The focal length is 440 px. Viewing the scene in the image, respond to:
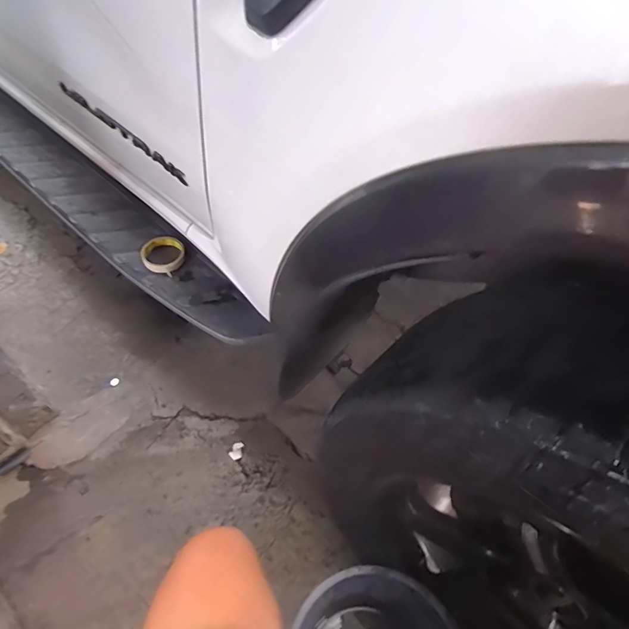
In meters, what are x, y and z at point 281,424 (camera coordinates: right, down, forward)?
(-0.083, 0.278, 1.110)

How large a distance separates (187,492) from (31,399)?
0.424 meters

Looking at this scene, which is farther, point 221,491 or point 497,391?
point 221,491

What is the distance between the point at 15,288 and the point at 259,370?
80.1 centimetres

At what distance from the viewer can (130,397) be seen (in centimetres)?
115.4

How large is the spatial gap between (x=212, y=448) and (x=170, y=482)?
0.383 feet

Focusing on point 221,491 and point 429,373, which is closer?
point 429,373

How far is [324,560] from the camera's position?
910 mm

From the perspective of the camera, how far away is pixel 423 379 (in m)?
0.481

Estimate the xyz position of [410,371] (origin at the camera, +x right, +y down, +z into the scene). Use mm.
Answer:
(110, 65, 507)

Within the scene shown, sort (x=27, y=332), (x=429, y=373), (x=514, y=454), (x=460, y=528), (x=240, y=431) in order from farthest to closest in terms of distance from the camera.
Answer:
(x=27, y=332), (x=240, y=431), (x=460, y=528), (x=429, y=373), (x=514, y=454)

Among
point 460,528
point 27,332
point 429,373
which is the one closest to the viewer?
point 429,373

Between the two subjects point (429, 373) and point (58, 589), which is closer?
point (429, 373)

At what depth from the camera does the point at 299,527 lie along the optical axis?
0.958 metres

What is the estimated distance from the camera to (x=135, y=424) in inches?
43.75

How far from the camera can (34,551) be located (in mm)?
922

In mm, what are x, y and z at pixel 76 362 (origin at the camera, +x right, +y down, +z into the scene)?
(-641, 129, 1191)

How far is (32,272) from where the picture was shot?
4.474ft

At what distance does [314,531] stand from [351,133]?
0.793 metres

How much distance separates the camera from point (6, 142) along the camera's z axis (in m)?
1.114

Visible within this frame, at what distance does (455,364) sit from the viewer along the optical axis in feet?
1.524

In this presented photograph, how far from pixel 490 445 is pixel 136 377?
102.4 centimetres

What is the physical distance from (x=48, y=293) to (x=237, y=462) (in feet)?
2.620
